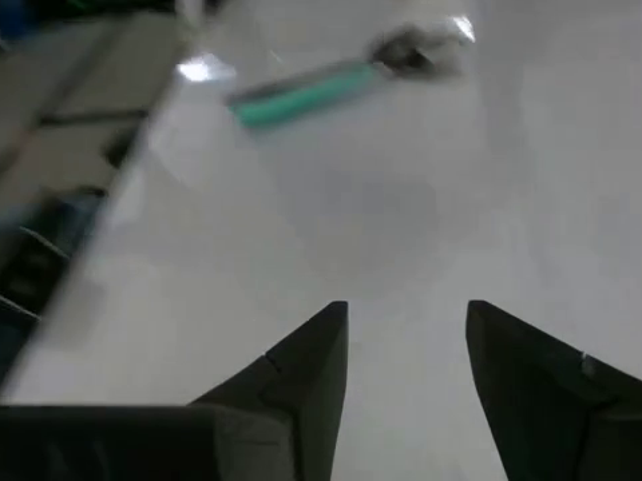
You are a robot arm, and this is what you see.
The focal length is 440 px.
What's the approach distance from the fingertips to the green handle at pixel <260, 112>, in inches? 9.9 inches
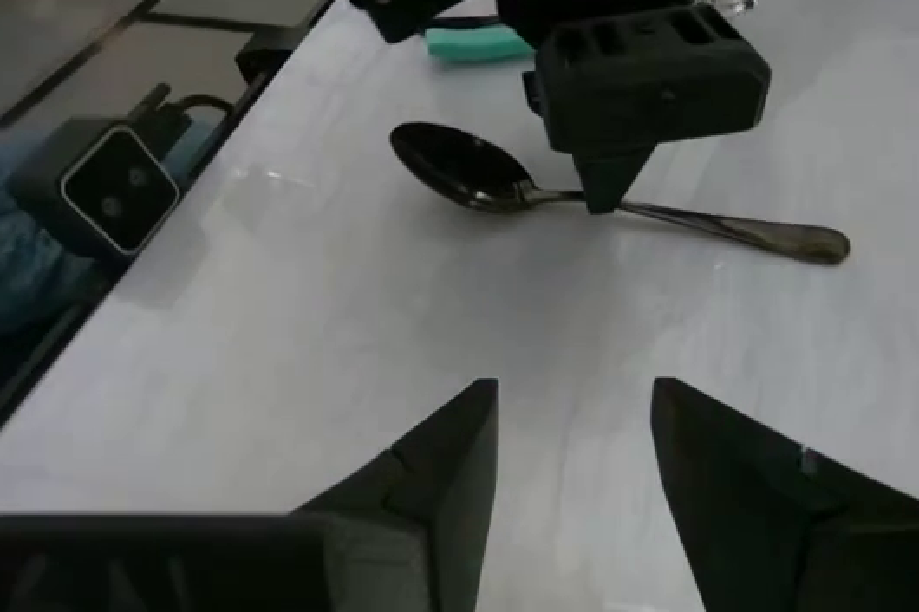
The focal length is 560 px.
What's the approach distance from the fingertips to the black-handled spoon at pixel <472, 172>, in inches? 5.9 inches
